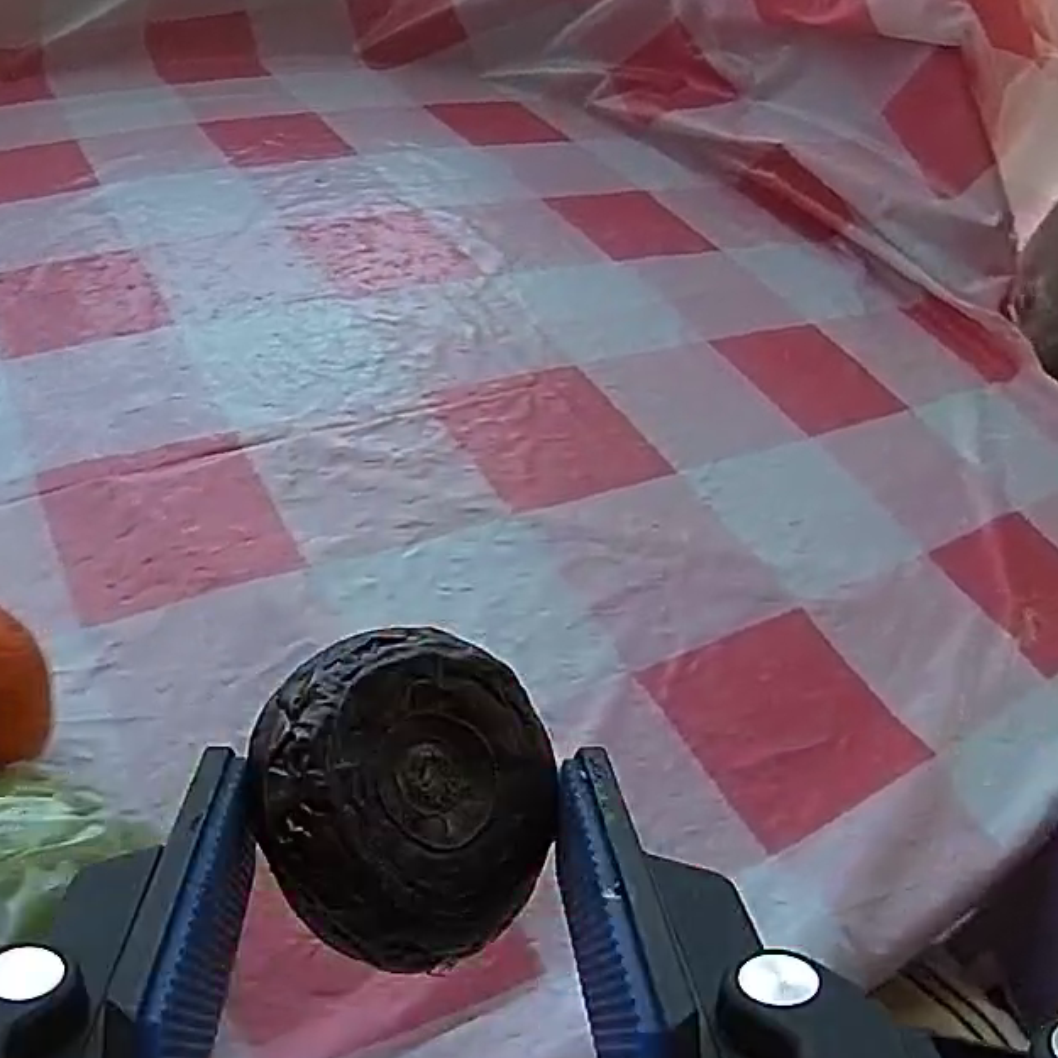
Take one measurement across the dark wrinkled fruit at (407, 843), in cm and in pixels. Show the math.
Real span ~ 4.1 cm
Opposite edges: (392, 628), (417, 971)
Span in the image = sqrt((417 - 392)**2 + (971 - 628)**2) = 344 px
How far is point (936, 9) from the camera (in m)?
0.354
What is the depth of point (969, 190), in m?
0.375
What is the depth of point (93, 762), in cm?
20.2
